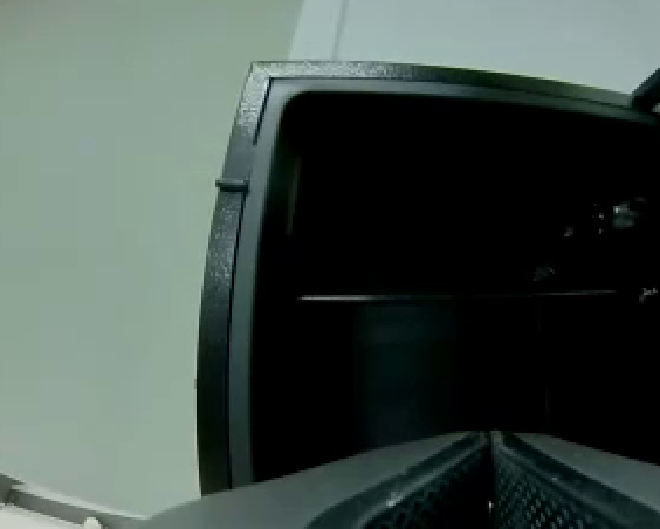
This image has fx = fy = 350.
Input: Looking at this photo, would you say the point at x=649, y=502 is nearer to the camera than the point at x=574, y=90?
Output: Yep
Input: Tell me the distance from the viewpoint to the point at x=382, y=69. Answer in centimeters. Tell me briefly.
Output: Estimated at 23.1 cm.
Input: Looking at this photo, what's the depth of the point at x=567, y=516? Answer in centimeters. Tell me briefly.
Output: I'd say 5.2 cm.
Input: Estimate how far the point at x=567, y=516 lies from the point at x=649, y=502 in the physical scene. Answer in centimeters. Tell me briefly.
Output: Looks like 1.9 cm.
